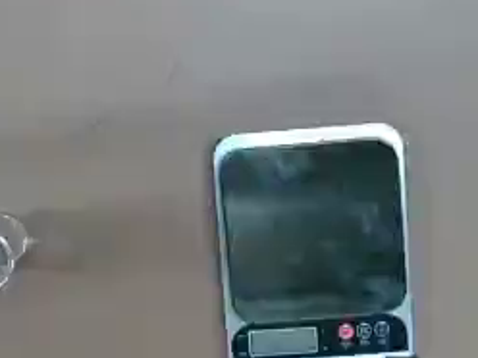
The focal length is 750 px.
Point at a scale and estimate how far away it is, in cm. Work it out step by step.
Pixel: (313, 222)
Edges: (221, 259), (407, 248)
Size in pixels = √((407 - 221)² + (259 - 248)²) = 186 px
Actual size ≈ 14.5 cm
Depth = focal length · actual size / size in pixels = 750 · 14.5 / 186 = 58.5 cm
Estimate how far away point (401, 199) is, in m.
0.574
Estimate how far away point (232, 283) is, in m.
0.588
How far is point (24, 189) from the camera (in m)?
0.601
